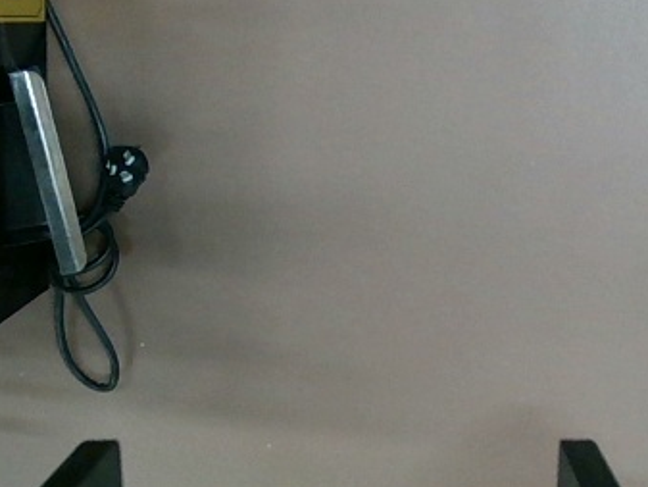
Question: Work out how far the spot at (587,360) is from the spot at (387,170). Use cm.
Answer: 24.1

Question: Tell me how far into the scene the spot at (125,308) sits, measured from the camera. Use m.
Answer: 0.687

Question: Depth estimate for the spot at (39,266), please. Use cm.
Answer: 63.2

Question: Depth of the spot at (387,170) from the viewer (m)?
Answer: 0.612

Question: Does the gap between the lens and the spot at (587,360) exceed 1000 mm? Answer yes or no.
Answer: No.

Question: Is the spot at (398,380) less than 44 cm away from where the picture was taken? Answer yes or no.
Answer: No.

